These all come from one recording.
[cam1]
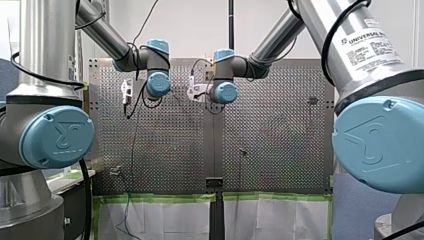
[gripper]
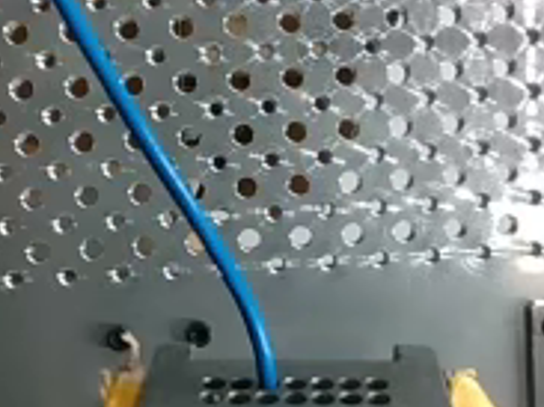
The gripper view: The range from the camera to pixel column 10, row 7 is 33cm.
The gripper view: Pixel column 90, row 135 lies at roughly 34cm from the camera.
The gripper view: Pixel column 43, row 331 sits 34cm from the camera.
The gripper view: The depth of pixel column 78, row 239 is 34cm.
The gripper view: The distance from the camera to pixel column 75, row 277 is 34cm.
